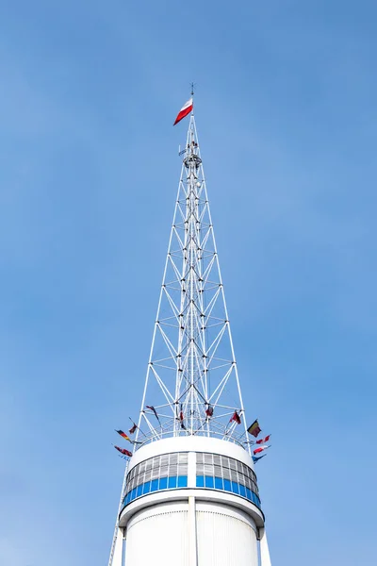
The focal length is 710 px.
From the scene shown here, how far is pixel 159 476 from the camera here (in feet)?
250

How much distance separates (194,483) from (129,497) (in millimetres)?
8256

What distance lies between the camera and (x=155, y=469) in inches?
3039

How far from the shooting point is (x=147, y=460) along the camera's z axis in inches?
3105

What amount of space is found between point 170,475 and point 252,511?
31.8ft

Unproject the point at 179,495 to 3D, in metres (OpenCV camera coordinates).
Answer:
(-0.93, 22.16, 73.62)

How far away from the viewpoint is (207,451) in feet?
255

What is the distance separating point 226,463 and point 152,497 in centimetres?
901

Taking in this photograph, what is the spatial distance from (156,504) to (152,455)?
18.8 feet

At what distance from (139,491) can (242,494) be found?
11115mm

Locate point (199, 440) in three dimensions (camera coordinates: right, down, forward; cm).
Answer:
(121, 1747, 7862)

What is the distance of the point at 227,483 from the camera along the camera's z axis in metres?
75.8

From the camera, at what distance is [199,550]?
71.1m

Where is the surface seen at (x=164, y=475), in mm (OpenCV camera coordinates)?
(-2587, 20744, 76000)

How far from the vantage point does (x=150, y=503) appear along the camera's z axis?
2945 inches

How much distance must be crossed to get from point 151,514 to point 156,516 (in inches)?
31.4

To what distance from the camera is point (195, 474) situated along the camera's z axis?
7531 cm

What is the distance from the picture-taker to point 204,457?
253 feet
